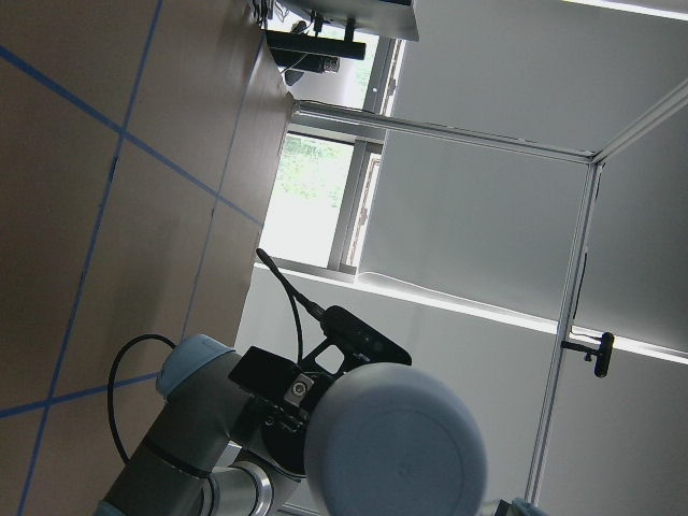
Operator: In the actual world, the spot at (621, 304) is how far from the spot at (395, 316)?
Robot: 116.1 cm.
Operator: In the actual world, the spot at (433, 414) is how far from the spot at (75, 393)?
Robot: 67.7 cm.
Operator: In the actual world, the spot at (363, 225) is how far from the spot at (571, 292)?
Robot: 167.0 cm.
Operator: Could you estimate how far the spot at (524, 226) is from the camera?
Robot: 255.8 cm.
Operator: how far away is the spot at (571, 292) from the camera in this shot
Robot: 138.1 cm.
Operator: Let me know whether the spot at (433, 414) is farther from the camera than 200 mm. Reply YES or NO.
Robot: YES.
